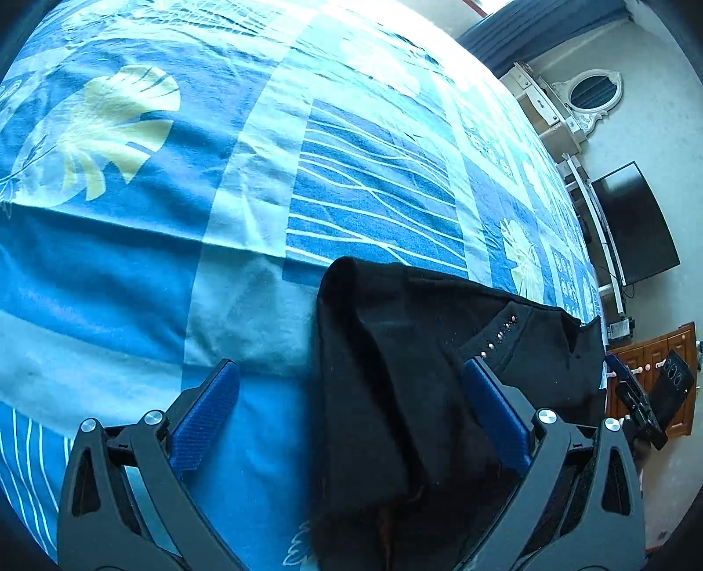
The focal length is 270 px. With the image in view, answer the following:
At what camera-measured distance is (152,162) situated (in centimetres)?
10.2

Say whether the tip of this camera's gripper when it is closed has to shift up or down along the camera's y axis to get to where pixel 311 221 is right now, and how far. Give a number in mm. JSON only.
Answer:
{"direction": "up", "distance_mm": 68}

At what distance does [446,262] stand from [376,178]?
0.079m

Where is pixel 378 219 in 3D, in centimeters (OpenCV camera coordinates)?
(1.7, -4.1, 16.7)

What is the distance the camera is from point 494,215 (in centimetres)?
26.8

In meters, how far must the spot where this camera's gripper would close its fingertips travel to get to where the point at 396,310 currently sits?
0.033

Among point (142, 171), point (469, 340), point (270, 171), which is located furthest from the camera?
point (469, 340)

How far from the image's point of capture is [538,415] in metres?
0.063

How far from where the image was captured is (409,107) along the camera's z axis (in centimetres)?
25.0

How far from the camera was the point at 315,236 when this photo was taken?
0.458ft

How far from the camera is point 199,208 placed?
0.111 metres

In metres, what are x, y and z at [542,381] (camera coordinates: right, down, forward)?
(0.166, 0.085, 0.180)

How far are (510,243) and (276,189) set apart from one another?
10.35 inches

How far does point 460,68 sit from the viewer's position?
53.3cm

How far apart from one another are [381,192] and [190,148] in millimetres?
126

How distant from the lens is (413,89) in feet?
0.913

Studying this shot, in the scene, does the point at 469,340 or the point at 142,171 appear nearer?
the point at 142,171

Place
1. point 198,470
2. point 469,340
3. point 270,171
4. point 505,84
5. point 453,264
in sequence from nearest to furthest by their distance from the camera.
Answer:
point 198,470
point 270,171
point 469,340
point 453,264
point 505,84

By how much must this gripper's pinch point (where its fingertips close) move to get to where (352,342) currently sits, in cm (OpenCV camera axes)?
(0.1, -0.8, -0.8)

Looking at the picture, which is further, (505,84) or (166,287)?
(505,84)

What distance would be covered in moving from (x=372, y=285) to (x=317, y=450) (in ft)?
0.276

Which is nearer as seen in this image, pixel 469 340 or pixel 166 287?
pixel 166 287

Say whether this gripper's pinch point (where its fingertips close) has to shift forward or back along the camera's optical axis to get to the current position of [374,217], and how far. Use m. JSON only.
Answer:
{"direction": "forward", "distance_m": 0.035}

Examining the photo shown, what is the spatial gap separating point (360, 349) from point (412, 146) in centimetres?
19.2

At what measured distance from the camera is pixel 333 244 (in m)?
0.144

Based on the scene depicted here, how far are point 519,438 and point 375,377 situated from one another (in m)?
0.070

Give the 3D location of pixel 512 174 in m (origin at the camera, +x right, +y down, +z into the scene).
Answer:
(0.279, -0.189, 0.377)
